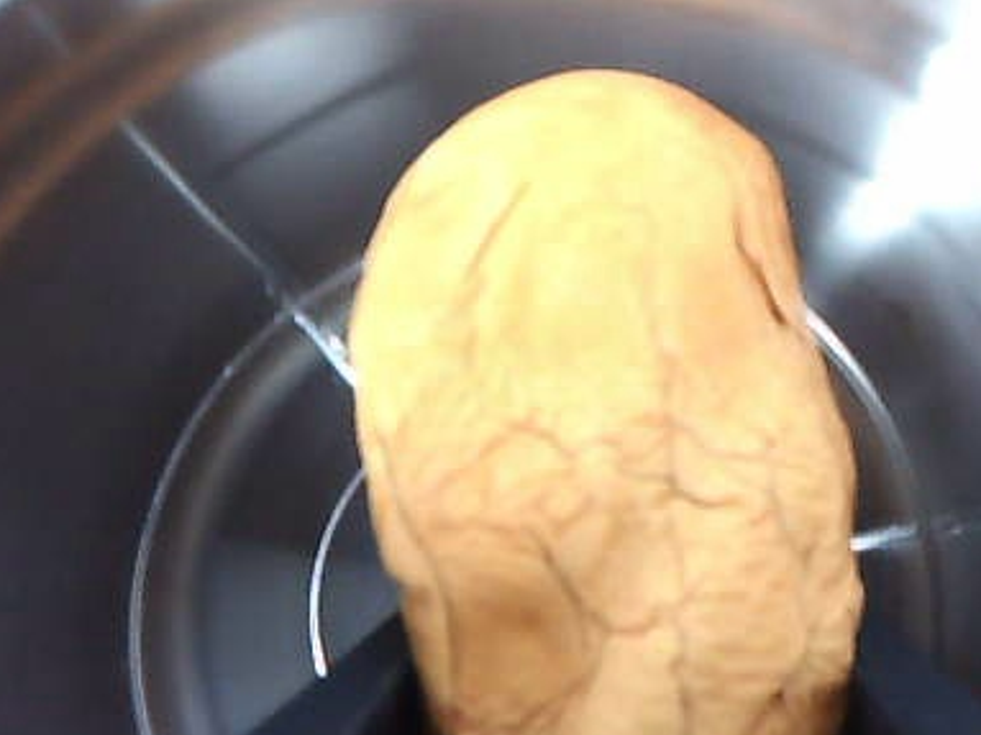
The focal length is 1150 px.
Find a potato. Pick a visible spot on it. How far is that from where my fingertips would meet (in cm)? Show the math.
Where the fingertips would meet: pixel (631, 639), depth ≈ 12.3 cm
Potato: pixel (605, 436), depth ≈ 9.0 cm
Ahead = object depth - fingertip depth = 9.0 - 12.3 = -3.3 cm
Right of the fingertips ≈ -0.2 cm
Down from the fingertips ≈ -2.4 cm
Straight-line distance = √(ahead² + right² + down²) = √((-3.3)² + (-0.2)² + (-2.4)²) = 4.1 cm
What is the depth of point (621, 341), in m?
0.091
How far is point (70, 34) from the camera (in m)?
0.117
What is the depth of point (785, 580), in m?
0.097
